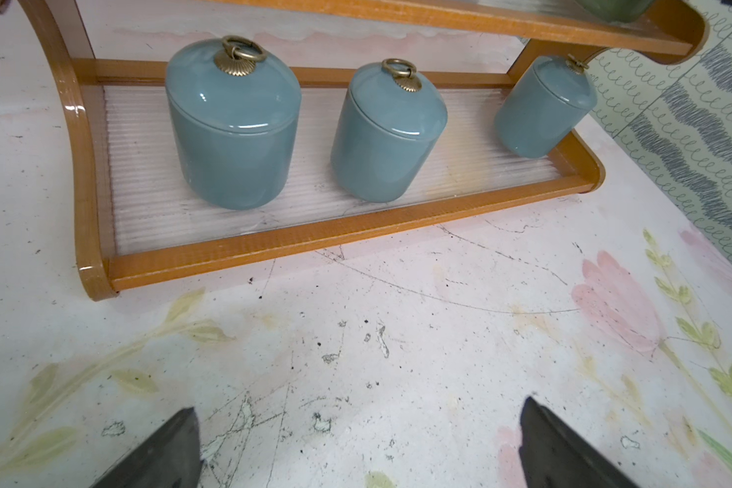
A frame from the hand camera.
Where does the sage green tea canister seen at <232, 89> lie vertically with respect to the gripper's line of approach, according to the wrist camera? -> 0.074 metres up
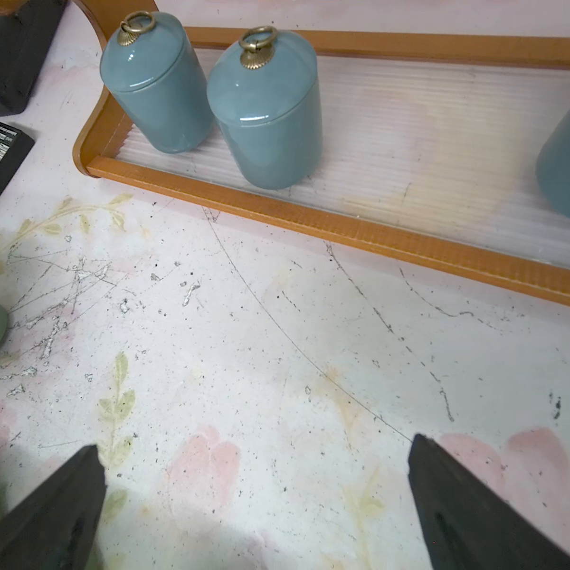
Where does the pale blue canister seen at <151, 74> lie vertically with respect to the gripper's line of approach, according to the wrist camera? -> 0.109 metres up
